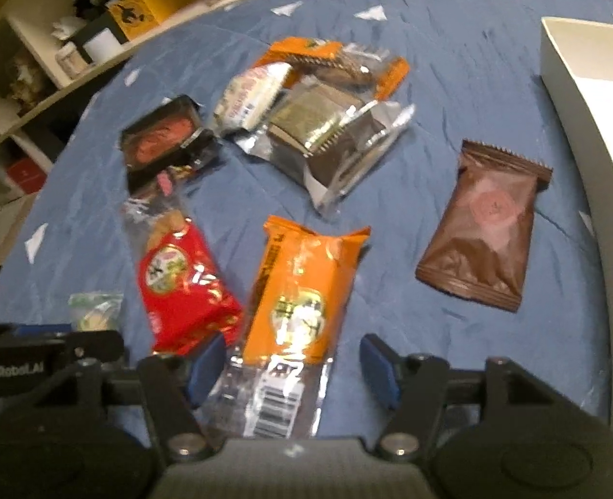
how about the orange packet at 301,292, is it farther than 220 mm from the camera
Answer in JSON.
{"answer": false}
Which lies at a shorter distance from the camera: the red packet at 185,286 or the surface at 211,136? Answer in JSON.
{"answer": "red packet at 185,286"}
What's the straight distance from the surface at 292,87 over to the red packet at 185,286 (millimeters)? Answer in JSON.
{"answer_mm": 169}
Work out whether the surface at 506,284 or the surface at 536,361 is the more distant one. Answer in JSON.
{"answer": "surface at 506,284"}
